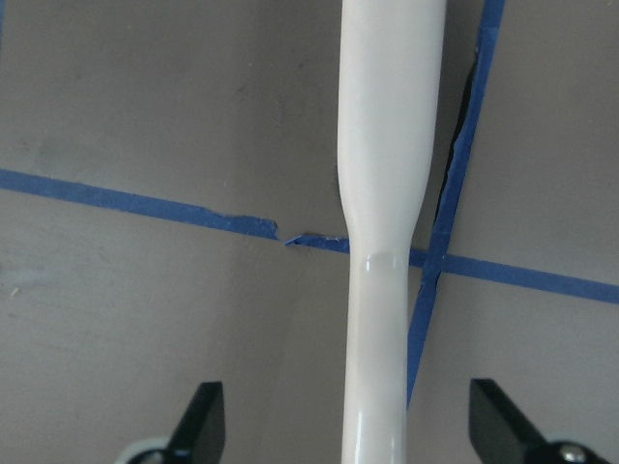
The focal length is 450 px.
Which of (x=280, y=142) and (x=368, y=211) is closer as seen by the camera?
(x=368, y=211)

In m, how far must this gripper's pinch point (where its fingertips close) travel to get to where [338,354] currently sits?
0.082

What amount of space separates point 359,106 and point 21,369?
225 mm

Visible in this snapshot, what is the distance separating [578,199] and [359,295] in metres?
0.135

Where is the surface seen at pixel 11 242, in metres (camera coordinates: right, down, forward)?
(-0.155, 0.004, 0.231)

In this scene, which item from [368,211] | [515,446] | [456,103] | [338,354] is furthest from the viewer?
[338,354]

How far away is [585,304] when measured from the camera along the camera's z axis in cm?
23.7

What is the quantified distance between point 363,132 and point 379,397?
101mm

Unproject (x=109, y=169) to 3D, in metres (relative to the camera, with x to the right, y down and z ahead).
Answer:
(-0.101, -0.032, 0.226)

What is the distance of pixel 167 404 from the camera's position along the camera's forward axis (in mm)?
245

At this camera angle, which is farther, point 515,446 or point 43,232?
point 43,232

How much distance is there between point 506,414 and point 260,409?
6.11 inches

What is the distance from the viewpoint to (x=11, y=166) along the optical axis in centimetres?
22.5

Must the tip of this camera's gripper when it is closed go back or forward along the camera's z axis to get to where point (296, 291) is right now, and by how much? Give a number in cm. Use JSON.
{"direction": "forward", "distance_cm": 7.6}

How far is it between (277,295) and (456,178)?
110 millimetres

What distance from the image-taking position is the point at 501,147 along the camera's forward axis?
22.5 cm

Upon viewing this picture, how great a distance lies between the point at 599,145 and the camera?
0.225 meters

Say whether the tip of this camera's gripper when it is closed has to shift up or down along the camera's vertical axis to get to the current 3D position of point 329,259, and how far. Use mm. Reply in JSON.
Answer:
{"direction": "up", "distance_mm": 44}

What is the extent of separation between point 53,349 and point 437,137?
0.754 ft

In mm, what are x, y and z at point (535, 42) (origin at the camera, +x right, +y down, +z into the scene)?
(109, -93, 217)

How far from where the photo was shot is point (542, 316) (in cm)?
23.8

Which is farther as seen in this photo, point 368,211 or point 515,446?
point 368,211

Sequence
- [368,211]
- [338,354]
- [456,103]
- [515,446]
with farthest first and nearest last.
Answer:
[338,354] → [456,103] → [368,211] → [515,446]

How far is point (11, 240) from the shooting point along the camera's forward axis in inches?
9.10

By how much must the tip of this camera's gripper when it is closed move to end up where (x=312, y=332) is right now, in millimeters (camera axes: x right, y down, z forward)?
(-11, -5, 79)

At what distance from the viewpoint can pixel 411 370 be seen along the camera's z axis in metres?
0.243

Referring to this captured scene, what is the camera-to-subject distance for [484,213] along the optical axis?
23.0cm
